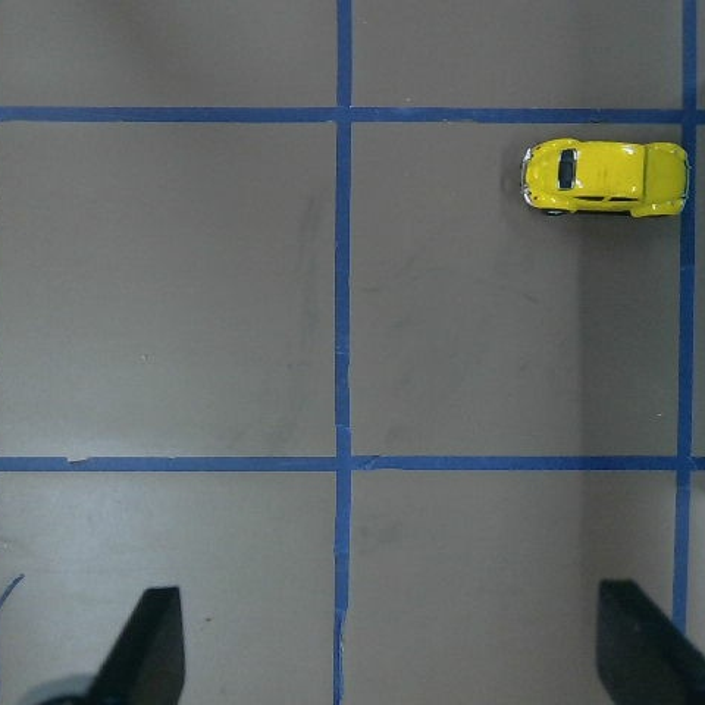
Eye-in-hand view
Q1. For alignment with the car, what lateral step should the arm take?
A: left by 14 cm
B: right by 14 cm
A1. B

Q2. How far does the hand need to go straight ahead to be even with the car?
A: 30 cm
B: 48 cm
C: 18 cm
A2. A

